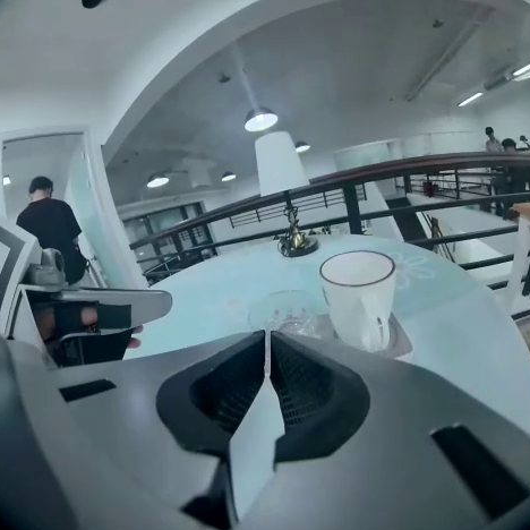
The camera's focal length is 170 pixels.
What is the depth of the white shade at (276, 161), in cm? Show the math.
True size ≈ 12.2 cm
Endpoints: (257, 167), (298, 156)
Apparent size = √((298 - 257)² + (167 - 156)²) = 42 px
Depth = focal length · true size / apparent size = 170 · 12.2 / 42 = 49.4 cm
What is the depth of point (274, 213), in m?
6.13
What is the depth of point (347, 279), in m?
0.17
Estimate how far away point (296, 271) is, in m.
0.44
